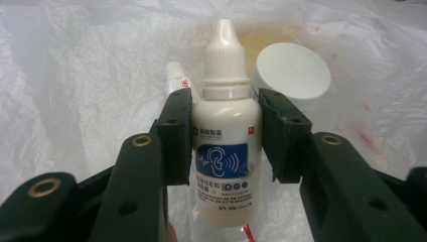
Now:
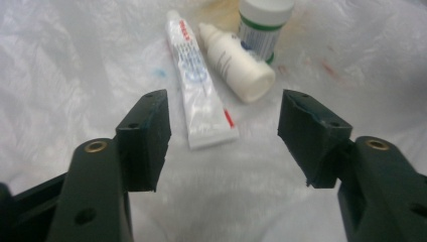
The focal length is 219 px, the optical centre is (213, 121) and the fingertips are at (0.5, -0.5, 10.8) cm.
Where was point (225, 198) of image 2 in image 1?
out of view
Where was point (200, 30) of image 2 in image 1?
[207, 93]
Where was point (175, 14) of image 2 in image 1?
[178, 71]
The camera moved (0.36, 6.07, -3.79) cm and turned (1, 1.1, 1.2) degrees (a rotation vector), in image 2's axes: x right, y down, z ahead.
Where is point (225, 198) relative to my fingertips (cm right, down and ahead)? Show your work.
In image 1: out of view, so can't triangulate
Estimated depth ≈ 13.0 cm
Right of the camera = (x - centre x) * depth / focal length = (225 - 213) * 13.0 / 219 = 0.7 cm
Down from the camera = (y - centre y) * depth / focal length = (198 - 121) * 13.0 / 219 = 4.6 cm
From the fingertips = (right, down, depth) - fingertips = (0.7, 4.6, 13.0) - (0.5, -0.5, 10.8) = (0.2, 5.1, 2.2) cm
Between the fingers? no
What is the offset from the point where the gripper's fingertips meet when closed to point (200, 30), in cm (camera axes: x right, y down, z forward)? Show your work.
In image 1: (207, 93)
Lens distortion: small
With the camera's turn undone = (207, 93) rotated by (-1, -1.1, -1.2) degrees = (202, 97)
Shift in y = 97 - 30 = 67 px
Pixels from centre = 97 - 121 = -24 px
Depth = (focal length * move down - pixels from centre * move ahead) / shift = (219 * 6.07 - (-24) * (-3.79)) / 67 = (1329.33 - 90.96) / 67 = 1238.37 / 67 = 18.5 cm
Right of the camera = (x - centre x) * depth / focal length = (200 - 213) * 18.5 / 219 = -1.1 cm
Down from the camera = (y - centre y) * depth / focal length = (30 - 121) * 18.5 / 219 = -7.7 cm
From the fingertips = (right, down, depth) - fingertips = (-1.1, -7.7, 18.5) - (0.5, -0.5, 10.8) = (-1.6, -7.2, 7.7) cm
Between the fingers? no
